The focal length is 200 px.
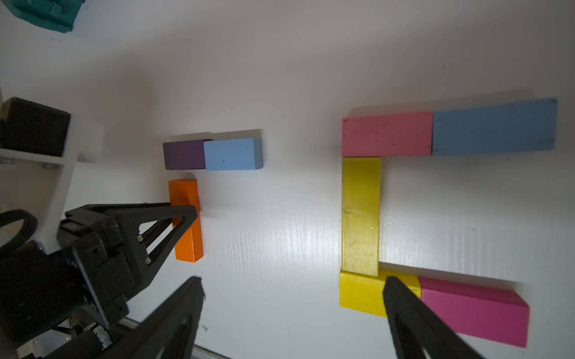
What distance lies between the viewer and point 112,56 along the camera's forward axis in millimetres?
262

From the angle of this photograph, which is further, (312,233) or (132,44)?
(132,44)

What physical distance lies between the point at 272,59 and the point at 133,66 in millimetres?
192

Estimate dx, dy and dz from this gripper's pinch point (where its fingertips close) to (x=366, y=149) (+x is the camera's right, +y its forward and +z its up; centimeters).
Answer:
(5.9, 5.9, 7.1)

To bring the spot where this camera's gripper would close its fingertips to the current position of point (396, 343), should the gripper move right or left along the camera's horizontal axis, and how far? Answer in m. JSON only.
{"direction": "right", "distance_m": 0.044}

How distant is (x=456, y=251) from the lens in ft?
0.50

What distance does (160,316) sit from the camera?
70mm

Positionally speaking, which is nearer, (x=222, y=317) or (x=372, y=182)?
(x=372, y=182)

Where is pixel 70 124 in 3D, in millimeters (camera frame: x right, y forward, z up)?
(-159, 146, 36)

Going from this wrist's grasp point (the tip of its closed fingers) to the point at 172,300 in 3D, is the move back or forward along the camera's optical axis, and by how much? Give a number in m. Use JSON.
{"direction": "back", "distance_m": 0.018}

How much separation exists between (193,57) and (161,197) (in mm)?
161

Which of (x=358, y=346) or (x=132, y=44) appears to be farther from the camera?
(x=132, y=44)

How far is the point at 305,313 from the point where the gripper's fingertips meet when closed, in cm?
13.2

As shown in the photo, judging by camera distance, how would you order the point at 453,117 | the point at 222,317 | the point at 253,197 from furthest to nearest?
the point at 222,317 > the point at 253,197 > the point at 453,117

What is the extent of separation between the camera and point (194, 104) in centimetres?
22.3

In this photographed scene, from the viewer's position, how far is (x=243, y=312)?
0.23 meters

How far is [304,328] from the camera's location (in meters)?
0.20

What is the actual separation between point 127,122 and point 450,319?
0.39m

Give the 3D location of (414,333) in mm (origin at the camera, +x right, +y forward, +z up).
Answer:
(45, 73, -52)

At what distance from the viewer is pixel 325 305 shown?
0.634 feet

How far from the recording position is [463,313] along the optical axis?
0.472 feet

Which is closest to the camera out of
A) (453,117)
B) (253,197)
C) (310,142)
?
(453,117)

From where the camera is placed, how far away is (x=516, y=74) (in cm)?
13.2

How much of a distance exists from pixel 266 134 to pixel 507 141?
0.570 ft

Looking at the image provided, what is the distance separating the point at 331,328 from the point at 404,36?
0.24m

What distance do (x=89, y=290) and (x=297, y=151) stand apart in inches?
7.30

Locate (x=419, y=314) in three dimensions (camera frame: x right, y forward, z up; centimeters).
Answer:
(4.6, 7.1, -4.5)
